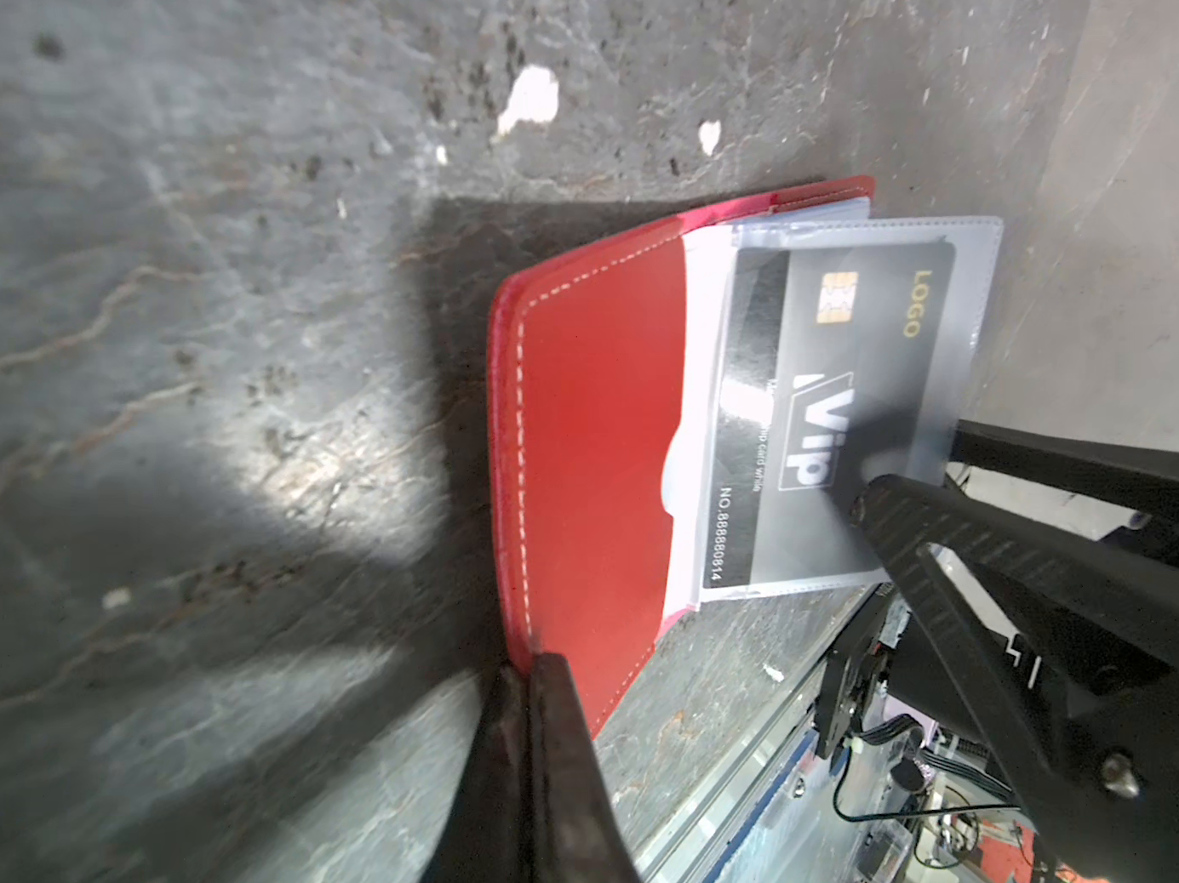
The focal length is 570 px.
Q1. To centre the black Vip card at x=837, y=313 in the shot, which way should the camera pan, left or right?
(a) left
(b) right
A1. b

Q2. Would the centre of the photo get closer to the black Vip card at x=837, y=313 if the black Vip card at x=837, y=313 were nudged slightly leftward?
(a) no
(b) yes
A2. b

